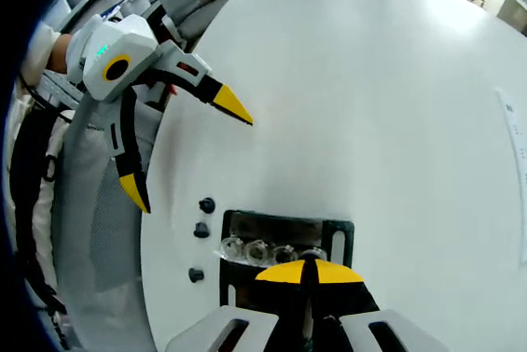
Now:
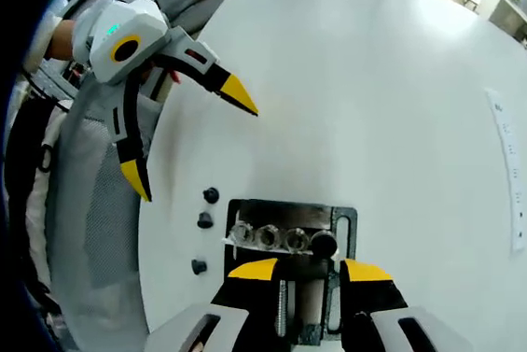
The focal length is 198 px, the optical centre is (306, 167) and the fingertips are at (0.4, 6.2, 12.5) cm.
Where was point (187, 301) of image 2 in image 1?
[185, 307]
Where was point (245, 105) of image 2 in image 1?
[239, 115]
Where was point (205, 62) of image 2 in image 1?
[197, 74]
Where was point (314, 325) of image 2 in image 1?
[308, 339]
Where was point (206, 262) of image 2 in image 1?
[203, 270]
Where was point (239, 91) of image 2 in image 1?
[232, 101]
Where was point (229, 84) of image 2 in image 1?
[222, 95]
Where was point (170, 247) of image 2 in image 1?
[169, 256]
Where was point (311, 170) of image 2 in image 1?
[308, 180]
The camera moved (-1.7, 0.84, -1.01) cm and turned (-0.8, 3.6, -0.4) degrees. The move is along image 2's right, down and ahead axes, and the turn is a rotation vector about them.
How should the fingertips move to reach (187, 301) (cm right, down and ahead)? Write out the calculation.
In image 1: (185, 307)
Lens distortion: too large to triangulate
Depth by eye ~ 17.8 cm
Right of the camera ~ -15.5 cm
Down from the camera ~ 17.2 cm
Offset = (right, down, depth) - fingertips = (-15.5, 17.2, 17.8) - (0.4, 6.2, 12.5) = (-15.9, 11.0, 5.3) cm
Would closing now pinch that exact spot? no
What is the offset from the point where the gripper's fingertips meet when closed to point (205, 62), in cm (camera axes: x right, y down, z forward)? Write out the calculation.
In image 1: (197, 74)
Lens distortion: too large to triangulate
Depth by eye ~ 15.7 cm
Right of the camera ~ -10.0 cm
Down from the camera ~ -10.5 cm
Offset = (right, down, depth) - fingertips = (-10.0, -10.5, 15.7) - (0.4, 6.2, 12.5) = (-10.4, -16.7, 3.2) cm
Would closing now pinch that exact spot? no
